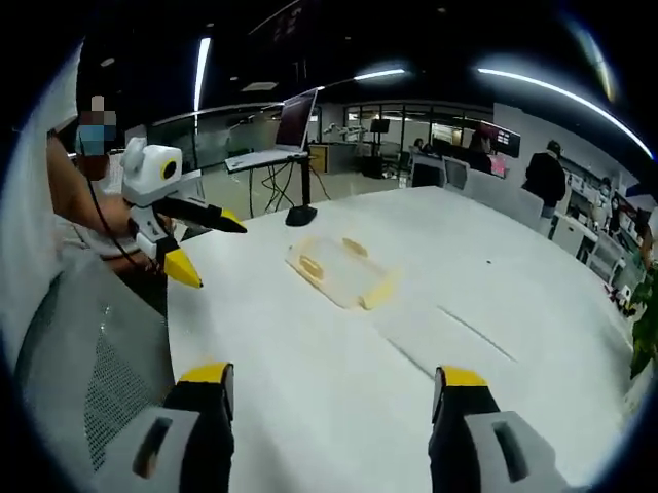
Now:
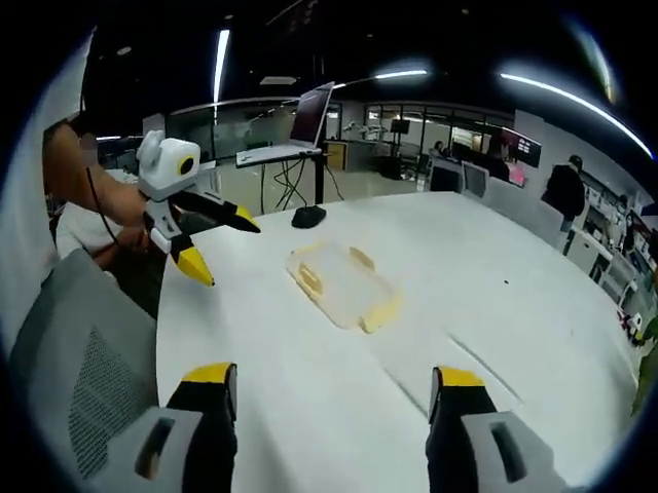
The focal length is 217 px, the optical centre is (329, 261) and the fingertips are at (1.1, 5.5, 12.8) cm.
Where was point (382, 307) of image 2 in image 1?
[378, 288]
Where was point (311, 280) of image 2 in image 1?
[312, 268]
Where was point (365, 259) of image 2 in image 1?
[358, 247]
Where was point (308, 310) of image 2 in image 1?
[310, 295]
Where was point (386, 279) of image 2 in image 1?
[379, 265]
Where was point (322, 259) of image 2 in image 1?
[319, 250]
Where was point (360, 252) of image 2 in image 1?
[353, 242]
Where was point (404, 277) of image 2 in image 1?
[396, 263]
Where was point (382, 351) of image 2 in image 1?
[383, 325]
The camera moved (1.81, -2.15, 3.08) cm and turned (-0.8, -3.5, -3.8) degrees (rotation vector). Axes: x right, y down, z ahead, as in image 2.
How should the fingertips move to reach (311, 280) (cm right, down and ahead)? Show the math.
Match in image 1: (312, 268)
Lens distortion: small
With the camera's turn undone = (312, 268) rotated by (0.8, 3.5, 3.8) degrees = (325, 264)
Parallax in y = 264 - 280 = -16 px
Pixels from centre = 264 - 261 = 3 px
Depth = (focal length × move down - pixels from centre × move ahead) / parallax = (217 × (-2.15) - 3 × 3.08) / (-16) = (-466.55 - 9.24) / (-16) = -475.79 / (-16) = 29.7 cm
Right of the camera = (x - centre x) × depth / focal length = (311 - 329) × 29.7 / 217 = -2.5 cm
Down from the camera = (y - centre y) × depth / focal length = (280 - 261) × 29.7 / 217 = 2.6 cm
Offset = (right, down, depth) - fingertips = (-2.5, 2.6, 29.7) - (1.1, 5.5, 12.8) = (-3.6, -2.9, 16.9) cm
Between the fingers? no
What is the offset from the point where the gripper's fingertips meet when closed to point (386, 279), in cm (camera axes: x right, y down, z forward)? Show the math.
Match in image 1: (379, 265)
Lens distortion: too large to triangulate
Estimated depth ≈ 34.1 cm
Right of the camera ≈ 9.1 cm
Down from the camera ≈ 2.9 cm
Offset = (right, down, depth) - fingertips = (9.1, 2.9, 34.1) - (1.1, 5.5, 12.8) = (8.0, -2.6, 21.3) cm
Between the fingers? no
